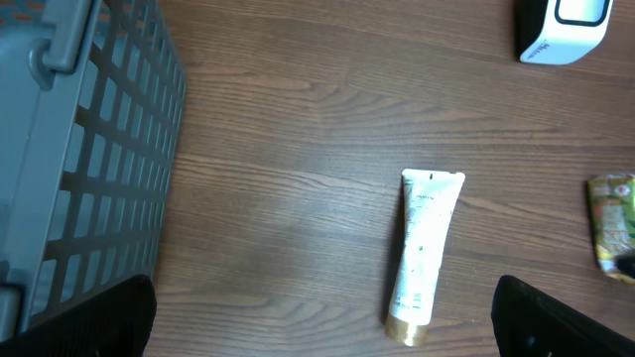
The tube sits 40 cm from the camera.
